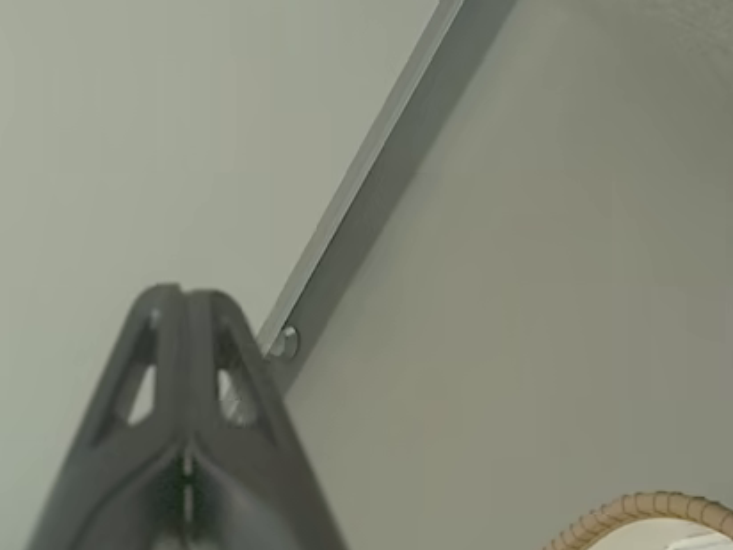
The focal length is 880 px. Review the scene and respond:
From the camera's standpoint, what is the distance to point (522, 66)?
82.0 cm

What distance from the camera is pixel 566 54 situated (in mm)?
781

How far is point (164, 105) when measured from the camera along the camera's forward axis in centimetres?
72.3

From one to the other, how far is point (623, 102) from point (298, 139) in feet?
0.846

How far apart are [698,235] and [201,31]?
0.392m

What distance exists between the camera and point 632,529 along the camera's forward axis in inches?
17.18

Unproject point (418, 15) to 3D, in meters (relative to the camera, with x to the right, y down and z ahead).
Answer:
(0.040, -0.218, 0.766)

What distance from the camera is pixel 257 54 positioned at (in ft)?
2.396

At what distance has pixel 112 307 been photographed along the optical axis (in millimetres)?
807

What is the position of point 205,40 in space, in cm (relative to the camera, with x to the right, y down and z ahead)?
(-13.1, -19.3, 70.7)

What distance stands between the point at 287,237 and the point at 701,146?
35.1cm

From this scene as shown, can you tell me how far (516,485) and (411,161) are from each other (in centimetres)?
32.6

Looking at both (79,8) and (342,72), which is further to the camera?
(342,72)

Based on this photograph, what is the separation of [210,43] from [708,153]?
1.217 ft

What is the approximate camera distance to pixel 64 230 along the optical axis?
749 mm

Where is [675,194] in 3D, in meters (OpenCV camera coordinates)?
(0.205, -0.055, 0.662)

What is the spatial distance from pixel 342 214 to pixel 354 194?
0.022 meters

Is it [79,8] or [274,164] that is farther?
[274,164]

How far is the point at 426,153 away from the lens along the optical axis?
2.907 ft

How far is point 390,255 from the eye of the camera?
906mm
